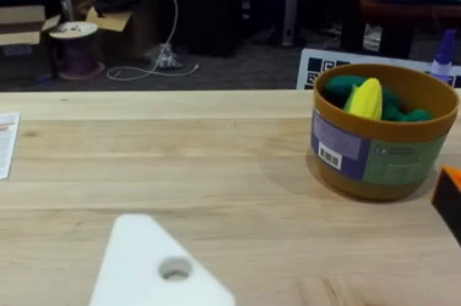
breadth of the bucket (millimeters): 123
the bucket depth value (millimeters): 416
